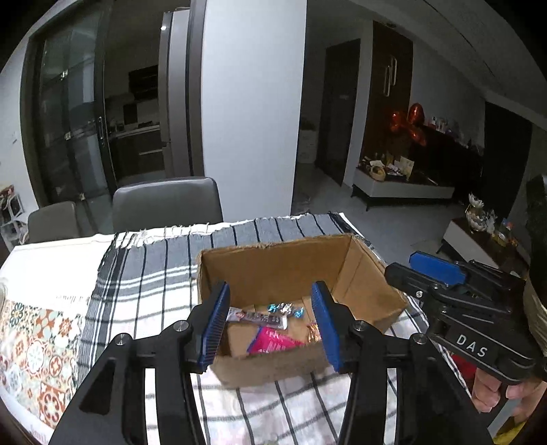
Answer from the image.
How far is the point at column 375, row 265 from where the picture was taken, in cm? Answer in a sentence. In this image, the depth of the point at column 375, row 265 is roughly 26.6 centimetres.
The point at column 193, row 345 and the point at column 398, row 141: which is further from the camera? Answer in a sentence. From the camera's viewpoint, the farther of the point at column 193, row 345 and the point at column 398, row 141 is the point at column 398, row 141.
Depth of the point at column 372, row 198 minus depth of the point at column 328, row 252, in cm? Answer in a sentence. Measured from the camera, the point at column 372, row 198 sits behind the point at column 328, row 252 by 194.5 centimetres.
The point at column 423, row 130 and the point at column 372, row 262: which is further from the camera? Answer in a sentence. Of the point at column 423, row 130 and the point at column 372, row 262, the more distant from the viewpoint is the point at column 423, row 130.
